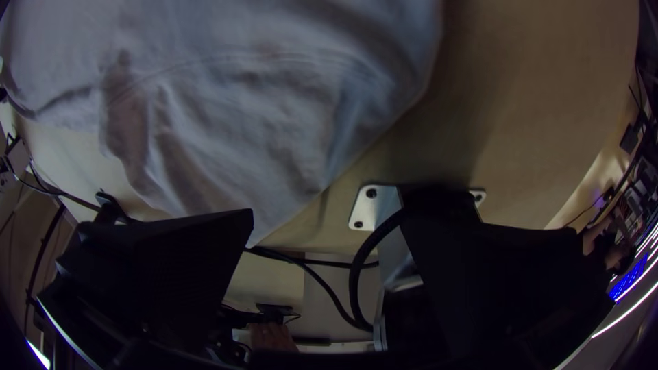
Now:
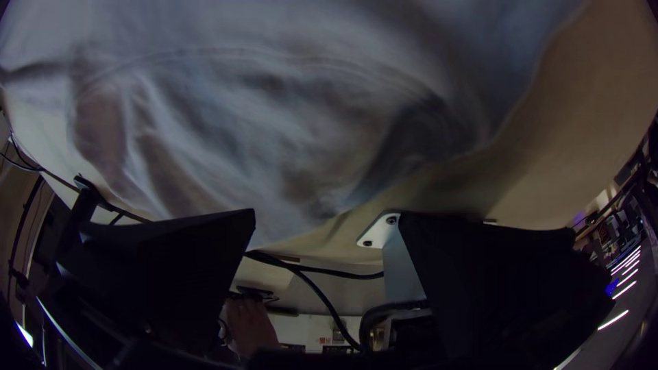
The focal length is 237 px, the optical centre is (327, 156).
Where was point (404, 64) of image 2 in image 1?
[332, 46]
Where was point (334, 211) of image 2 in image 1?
[317, 187]
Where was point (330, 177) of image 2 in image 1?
[306, 151]
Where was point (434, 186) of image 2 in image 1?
[400, 153]
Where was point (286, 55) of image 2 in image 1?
[256, 55]
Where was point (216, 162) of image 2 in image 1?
[218, 149]
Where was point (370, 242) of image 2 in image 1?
[360, 223]
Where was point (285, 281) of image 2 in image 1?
[299, 290]
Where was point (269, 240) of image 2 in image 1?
[268, 226]
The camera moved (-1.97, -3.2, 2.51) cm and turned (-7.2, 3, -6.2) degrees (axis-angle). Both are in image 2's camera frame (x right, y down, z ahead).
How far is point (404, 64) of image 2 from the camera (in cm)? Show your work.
Match in image 1: (332, 46)
Lens distortion: too large to triangulate
Depth by eye ≈ 6.4 cm
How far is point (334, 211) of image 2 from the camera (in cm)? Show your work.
Match in image 1: (317, 187)
Lens distortion: small
With the camera's turn undone = (317, 187) rotated by (7.2, -3, 6.2) degrees = (303, 155)
Parallax in y = 155 - 211 = -56 px
Pixels from centre = 155 - 156 = -1 px
Depth = (focal length · move down - pixels from centre · move ahead) / parallax = (237 · (-3.2) - (-1) · 2.51) / (-56) = (-758.4 - (-2.51)) / (-56) = -755.89 / (-56) = 13.5 cm
